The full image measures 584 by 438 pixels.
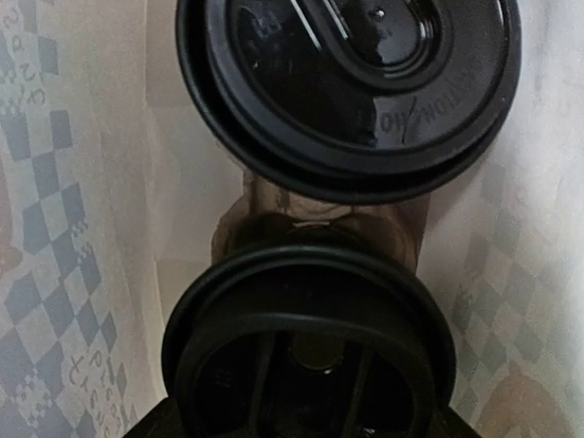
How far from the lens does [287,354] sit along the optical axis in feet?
0.287

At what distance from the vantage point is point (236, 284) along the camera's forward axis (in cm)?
9.0

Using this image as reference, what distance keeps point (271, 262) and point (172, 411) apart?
0.163 feet

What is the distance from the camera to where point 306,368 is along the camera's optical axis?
0.088m

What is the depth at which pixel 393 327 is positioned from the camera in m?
0.076

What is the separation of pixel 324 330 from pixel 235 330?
0.066 feet

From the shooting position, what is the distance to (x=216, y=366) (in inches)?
3.29

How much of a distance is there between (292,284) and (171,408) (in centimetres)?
4.9

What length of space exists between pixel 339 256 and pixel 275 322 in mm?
24

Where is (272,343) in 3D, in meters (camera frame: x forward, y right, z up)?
(0.083, -0.005, -0.030)

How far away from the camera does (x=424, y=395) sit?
7.5 cm

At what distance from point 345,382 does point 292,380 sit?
14 millimetres

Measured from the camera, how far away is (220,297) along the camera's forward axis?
0.088 m

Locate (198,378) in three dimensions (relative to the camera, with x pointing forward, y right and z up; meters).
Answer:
(0.082, -0.024, -0.040)

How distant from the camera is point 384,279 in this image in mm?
87

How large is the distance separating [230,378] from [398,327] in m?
0.044

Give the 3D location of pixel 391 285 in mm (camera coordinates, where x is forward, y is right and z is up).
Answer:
(87, 25, -17)

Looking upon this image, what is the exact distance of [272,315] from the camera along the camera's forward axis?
7.5 cm
